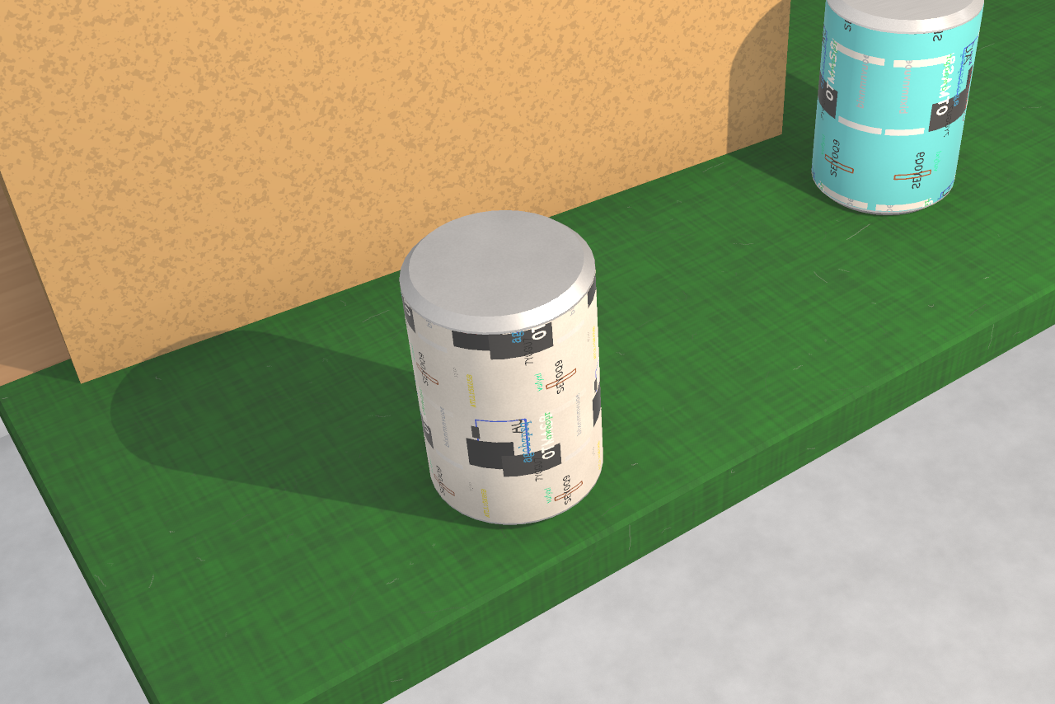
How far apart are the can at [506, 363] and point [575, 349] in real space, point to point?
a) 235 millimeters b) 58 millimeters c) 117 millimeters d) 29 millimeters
d
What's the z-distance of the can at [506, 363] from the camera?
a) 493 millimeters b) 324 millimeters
a
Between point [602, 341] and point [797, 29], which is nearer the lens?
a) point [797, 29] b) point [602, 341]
b
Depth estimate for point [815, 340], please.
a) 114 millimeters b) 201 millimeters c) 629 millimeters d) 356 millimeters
c
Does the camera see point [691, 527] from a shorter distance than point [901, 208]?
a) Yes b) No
a
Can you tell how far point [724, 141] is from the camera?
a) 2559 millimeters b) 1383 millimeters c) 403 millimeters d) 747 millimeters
d
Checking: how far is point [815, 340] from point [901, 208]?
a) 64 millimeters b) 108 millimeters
b
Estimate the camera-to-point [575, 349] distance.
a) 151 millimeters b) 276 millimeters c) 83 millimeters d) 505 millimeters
d
